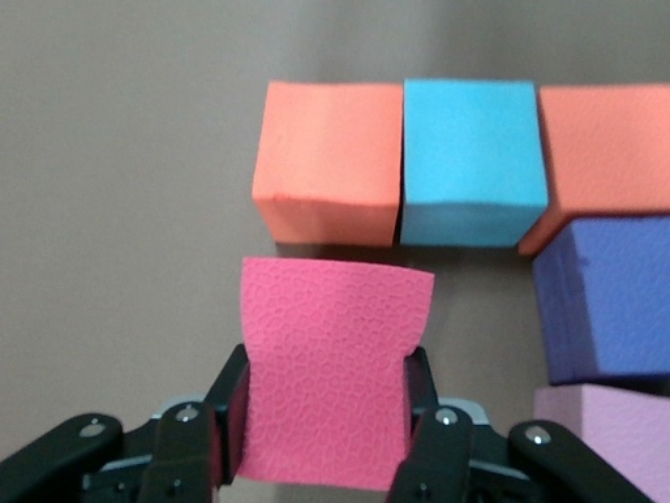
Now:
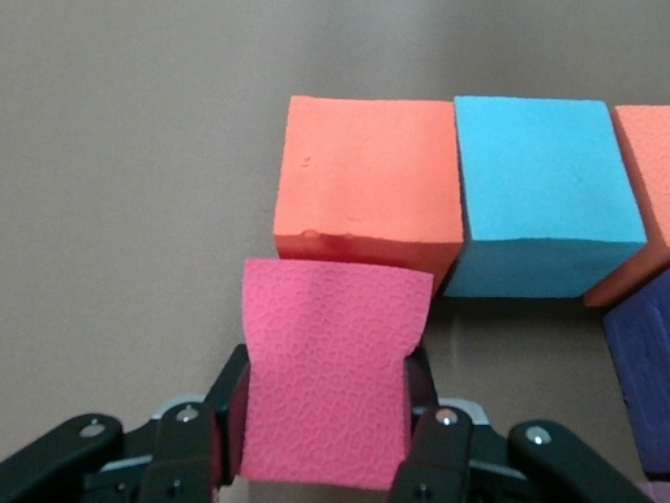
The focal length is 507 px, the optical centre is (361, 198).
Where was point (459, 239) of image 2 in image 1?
[396, 201]
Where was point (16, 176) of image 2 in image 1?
[55, 142]
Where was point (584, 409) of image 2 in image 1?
[507, 334]
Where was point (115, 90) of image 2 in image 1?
[132, 66]
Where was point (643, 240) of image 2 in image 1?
[545, 203]
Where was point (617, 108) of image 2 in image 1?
[541, 90]
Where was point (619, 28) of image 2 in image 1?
[584, 0]
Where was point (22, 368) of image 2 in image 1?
[71, 295]
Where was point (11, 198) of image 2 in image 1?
[52, 161]
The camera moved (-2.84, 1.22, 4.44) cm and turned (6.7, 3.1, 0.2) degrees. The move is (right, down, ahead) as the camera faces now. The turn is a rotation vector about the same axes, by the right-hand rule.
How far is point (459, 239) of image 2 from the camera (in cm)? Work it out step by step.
Match in image 1: (396, 201)
Lens distortion: small
Without the rotation = (396, 201) rotated by (-6.7, -3.1, -0.2) degrees = (369, 260)
Parallax in x = 369 − 459 = -90 px
Pixels from centre = 369 − 361 = 8 px
Depth = (focal length × move right − pixels from centre × move ahead) ÷ parallax = (507 × (-2.84) − 8 × 4.44) ÷ (-90) = (-1439.88 − 35.52) ÷ (-90) = -1475.4 ÷ (-90) = 16.4 cm
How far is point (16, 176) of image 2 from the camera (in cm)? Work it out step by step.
Match in image 1: (55, 142)
Lens distortion: small
Without the rotation = (55, 142) rotated by (-6.7, -3.1, -0.2) degrees = (18, 202)
Parallax in y = 202 − 176 = 26 px
Pixels from centre = 202 − 198 = 4 px
Depth = (focal length × move down − pixels from centre × move ahead) ÷ parallax = (507 × 1.22 − 4 × 4.44) ÷ 26 = (618.54 − 17.76) ÷ 26 = 600.78 ÷ 26 = 23.1 cm
